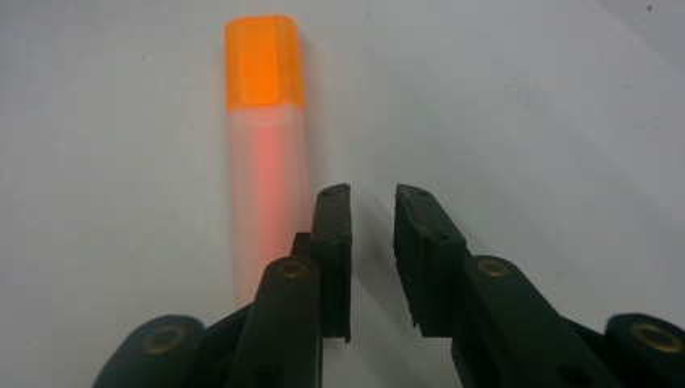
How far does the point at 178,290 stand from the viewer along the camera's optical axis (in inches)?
4.64

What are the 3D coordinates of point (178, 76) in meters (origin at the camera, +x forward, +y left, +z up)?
(0.133, 0.062, 0.045)

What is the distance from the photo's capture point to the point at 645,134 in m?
0.127

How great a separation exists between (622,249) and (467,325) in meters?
0.089

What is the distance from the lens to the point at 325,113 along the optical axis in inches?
5.12

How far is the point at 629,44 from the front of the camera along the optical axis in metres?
0.134

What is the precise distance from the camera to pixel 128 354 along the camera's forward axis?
0.054 meters

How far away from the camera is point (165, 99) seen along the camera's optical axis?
131 mm

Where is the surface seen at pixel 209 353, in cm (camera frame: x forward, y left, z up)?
(6.0, 2.3, -2.7)

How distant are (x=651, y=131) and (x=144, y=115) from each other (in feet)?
0.614

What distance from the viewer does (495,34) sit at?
0.136 m

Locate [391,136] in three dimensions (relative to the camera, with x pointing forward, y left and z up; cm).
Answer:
(12.8, -1.9, 2.1)

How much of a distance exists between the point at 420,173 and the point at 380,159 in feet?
0.050

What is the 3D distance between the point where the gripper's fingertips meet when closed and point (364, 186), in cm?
1.7

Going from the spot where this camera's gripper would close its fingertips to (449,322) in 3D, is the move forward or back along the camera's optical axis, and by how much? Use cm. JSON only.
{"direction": "back", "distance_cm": 3.6}

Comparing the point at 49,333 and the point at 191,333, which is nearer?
the point at 191,333

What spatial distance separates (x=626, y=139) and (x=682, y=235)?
0.122ft

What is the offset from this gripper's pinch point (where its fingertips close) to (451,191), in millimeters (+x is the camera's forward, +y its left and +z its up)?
(12, -30, 9)

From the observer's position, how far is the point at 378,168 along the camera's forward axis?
0.126 meters

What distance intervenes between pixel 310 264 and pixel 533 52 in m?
0.123

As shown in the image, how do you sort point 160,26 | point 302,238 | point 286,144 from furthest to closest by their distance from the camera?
point 160,26 > point 286,144 > point 302,238

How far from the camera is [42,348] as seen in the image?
0.375 feet

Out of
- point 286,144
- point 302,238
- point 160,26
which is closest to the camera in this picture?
point 302,238

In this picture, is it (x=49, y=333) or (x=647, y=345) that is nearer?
(x=647, y=345)

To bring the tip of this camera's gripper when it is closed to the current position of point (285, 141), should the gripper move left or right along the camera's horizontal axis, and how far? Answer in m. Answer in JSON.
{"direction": "left", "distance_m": 0.027}

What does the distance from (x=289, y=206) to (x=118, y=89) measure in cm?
8.3
